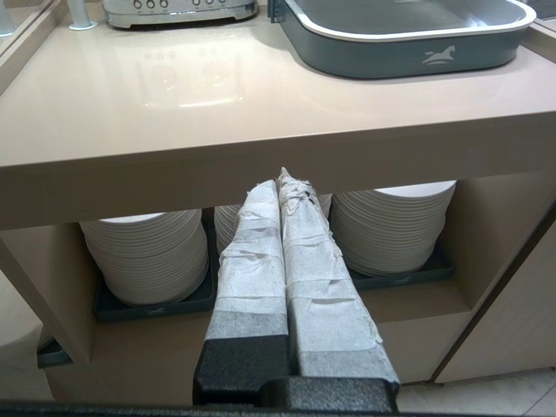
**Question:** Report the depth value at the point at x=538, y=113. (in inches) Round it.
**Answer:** It's about 18in away.

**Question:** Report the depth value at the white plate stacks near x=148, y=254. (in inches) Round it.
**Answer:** It's about 26in away.

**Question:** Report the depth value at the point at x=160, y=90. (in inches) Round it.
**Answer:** It's about 20in away.

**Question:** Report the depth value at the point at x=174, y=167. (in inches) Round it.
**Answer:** It's about 16in away.

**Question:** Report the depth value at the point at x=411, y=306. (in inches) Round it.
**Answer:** It's about 32in away.

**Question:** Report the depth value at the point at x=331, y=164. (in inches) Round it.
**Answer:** It's about 18in away.

